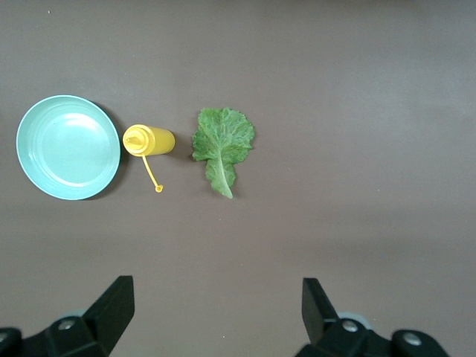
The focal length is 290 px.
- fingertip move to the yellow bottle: left by 5 inches; up by 3 inches; forward by 10 inches
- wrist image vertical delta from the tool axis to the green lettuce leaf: up by 4 inches
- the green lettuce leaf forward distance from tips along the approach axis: 15 inches
